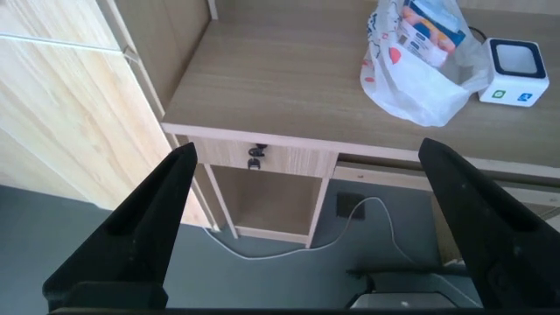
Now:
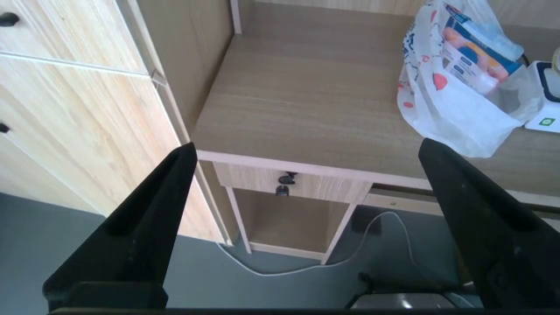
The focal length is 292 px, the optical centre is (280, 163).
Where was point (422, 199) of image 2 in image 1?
[388, 171]
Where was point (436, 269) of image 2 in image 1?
[417, 251]
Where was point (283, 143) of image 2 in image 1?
[252, 116]
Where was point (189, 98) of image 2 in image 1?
[165, 77]
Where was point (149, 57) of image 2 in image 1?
[120, 33]
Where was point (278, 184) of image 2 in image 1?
[249, 157]
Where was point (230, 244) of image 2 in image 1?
[217, 230]
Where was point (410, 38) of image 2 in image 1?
[373, 19]
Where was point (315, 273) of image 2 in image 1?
[301, 256]
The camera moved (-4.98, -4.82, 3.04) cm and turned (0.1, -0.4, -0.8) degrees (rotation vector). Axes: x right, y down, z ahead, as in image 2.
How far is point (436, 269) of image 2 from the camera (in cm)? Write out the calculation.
Match in image 1: (417, 251)
Lens distortion: small
Corrected for the turn = (417, 251) rotated by (-0.1, 0.4, 0.8) degrees = (418, 254)
Shift in x = 418 - 436 = -18 px
Pixels from centre = 418 - 280 = 138 px
Depth = (focal length * move right - pixels from centre * move ahead) / shift = (292 * (-4.98) - 138 * 3.04) / (-18) = (-1454.16 - 419.52) / (-18) = -1873.68 / (-18) = 104.1 cm
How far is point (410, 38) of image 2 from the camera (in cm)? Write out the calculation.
Match in image 1: (373, 19)
Lens distortion: small
Corrected for the turn = (373, 19) rotated by (-0.1, 0.4, 0.8) degrees = (377, 21)
Shift in x = 377 - 410 = -33 px
Pixels from centre = 377 - 280 = 97 px
Depth = (focal length * move right - pixels from centre * move ahead) / shift = (292 * (-4.98) - 97 * 3.04) / (-33) = (-1454.16 - 294.88) / (-33) = -1749.04 / (-33) = 53.0 cm
